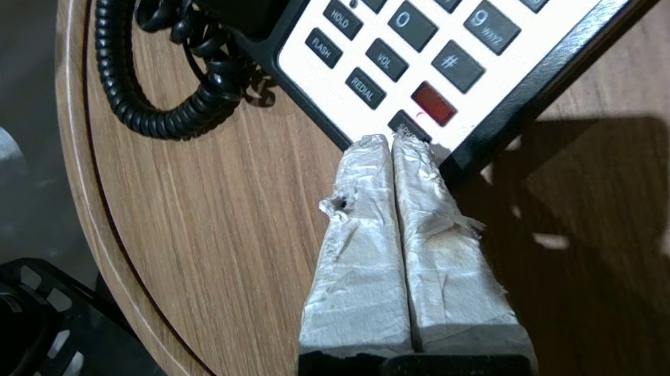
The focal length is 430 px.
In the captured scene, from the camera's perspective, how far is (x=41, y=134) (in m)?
0.483

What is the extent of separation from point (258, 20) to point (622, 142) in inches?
5.51

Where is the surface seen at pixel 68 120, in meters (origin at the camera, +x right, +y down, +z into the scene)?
(-0.167, -0.043, 0.273)

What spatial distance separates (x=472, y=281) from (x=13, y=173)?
1.838 feet

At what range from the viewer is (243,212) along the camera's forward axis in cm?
21.7

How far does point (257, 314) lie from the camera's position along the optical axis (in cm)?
22.8

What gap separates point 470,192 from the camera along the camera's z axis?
0.561 feet

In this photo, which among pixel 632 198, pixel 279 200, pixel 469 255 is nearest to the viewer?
pixel 469 255

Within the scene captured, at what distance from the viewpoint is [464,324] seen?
7.0cm

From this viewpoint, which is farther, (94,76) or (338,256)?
(94,76)

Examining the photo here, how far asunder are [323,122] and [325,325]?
10.2 cm

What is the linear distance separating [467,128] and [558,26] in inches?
1.54

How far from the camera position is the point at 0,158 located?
0.467m

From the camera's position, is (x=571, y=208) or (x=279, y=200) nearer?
(x=571, y=208)

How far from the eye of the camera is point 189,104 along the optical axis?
0.681ft

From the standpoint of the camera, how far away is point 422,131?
0.473 feet

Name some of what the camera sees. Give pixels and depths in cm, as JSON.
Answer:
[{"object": "red key", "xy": [435, 103], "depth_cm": 13.9}, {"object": "keys", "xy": [420, 32], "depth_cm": 13.6}]

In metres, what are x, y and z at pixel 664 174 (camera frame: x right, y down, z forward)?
(0.113, -0.004, 0.141)
